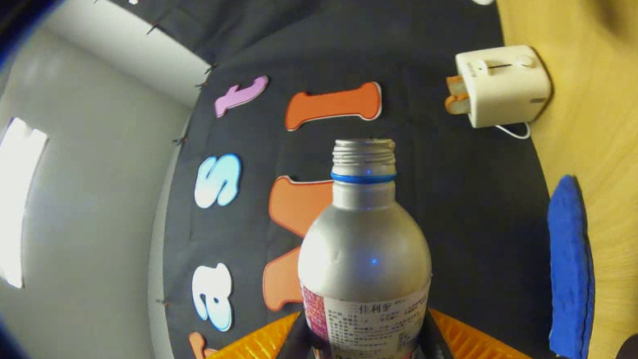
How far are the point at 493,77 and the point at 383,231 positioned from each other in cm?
44.2

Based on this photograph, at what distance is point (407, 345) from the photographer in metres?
0.10

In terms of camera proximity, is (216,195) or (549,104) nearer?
(549,104)

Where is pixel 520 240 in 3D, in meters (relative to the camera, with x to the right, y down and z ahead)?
(0.387, 0.126, 0.386)

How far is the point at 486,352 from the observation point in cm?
7.3

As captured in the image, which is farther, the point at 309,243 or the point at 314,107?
the point at 314,107

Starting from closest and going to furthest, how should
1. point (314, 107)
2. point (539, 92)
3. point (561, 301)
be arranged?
point (561, 301) → point (539, 92) → point (314, 107)

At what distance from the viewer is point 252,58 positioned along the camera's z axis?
1.02 m

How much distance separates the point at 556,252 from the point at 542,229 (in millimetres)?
79

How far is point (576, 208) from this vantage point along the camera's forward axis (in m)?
0.26

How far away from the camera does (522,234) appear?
389mm

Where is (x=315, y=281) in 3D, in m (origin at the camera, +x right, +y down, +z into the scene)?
(-0.002, 0.048, 0.102)

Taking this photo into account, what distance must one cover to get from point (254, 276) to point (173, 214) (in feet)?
1.88

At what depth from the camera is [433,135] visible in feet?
1.88

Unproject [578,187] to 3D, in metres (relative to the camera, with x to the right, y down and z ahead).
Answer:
(0.411, 0.000, 0.268)

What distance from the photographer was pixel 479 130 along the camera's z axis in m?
0.52

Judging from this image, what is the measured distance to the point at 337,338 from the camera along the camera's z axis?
101 mm

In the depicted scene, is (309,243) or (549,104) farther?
(549,104)

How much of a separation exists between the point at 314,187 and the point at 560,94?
1.906 feet

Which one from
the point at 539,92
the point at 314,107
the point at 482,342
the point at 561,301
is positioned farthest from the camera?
the point at 314,107

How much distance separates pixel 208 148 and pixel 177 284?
601 mm

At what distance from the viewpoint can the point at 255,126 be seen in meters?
0.89

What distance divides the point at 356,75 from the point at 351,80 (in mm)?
23
